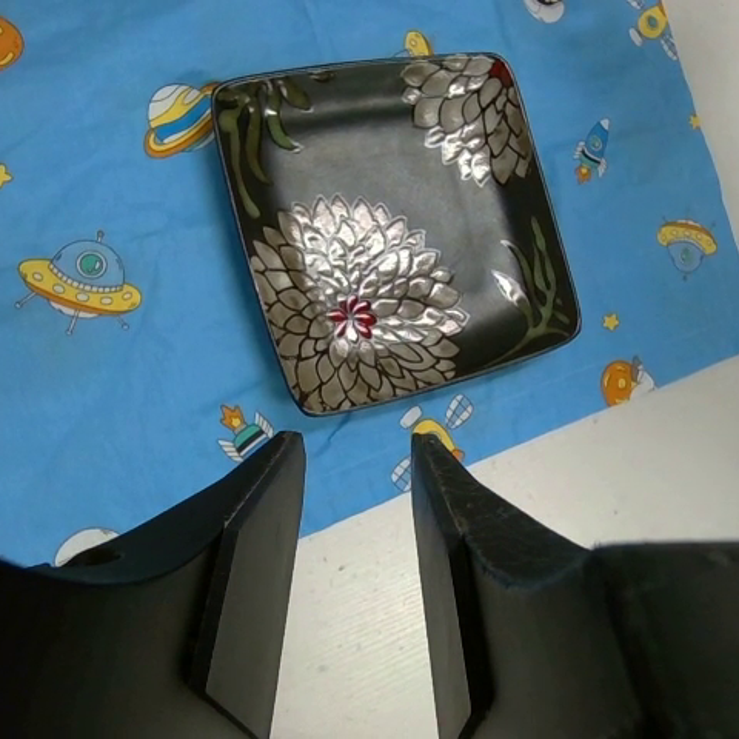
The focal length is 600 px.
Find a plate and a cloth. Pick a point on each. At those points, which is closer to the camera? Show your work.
Plate: pixel (397, 230), depth ≈ 36.3 cm
Cloth: pixel (45, 427), depth ≈ 30.2 cm
Compare the depths: 30.2 < 36.3
Closer: cloth
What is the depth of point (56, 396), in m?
0.304
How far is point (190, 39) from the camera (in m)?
0.338
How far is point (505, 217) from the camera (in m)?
0.382
